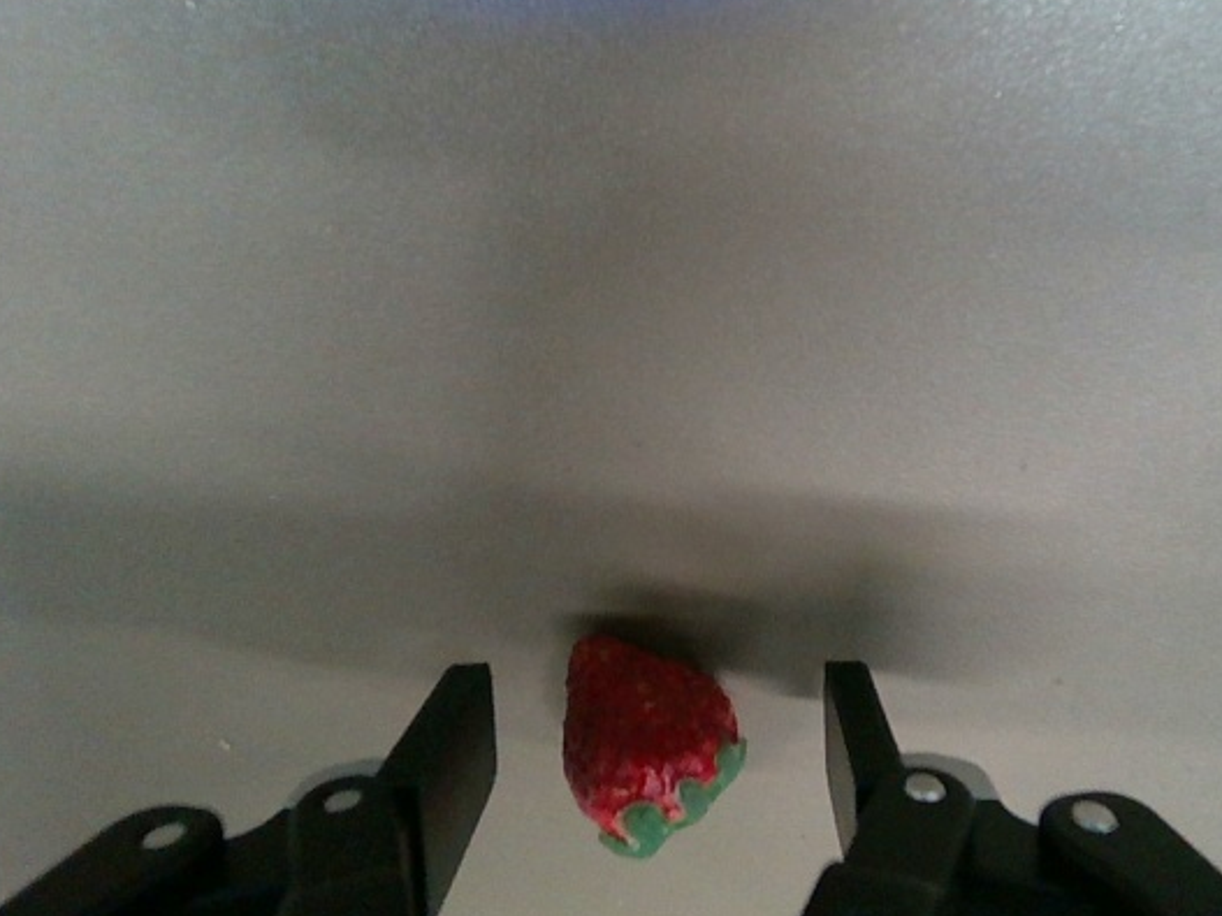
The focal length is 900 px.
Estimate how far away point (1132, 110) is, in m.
0.125
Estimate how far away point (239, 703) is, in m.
0.185
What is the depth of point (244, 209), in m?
0.140
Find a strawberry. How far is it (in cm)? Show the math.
Location: (652, 745)
Edge pixels: (564, 725), (725, 785)
Span in the image = sqrt((725 - 564)**2 + (785 - 725)**2) = 172 px
Actual span ~ 2.9 cm
Depth = focal length * actual span / span in the image = 900 * 2.9 / 172 = 15.2 cm
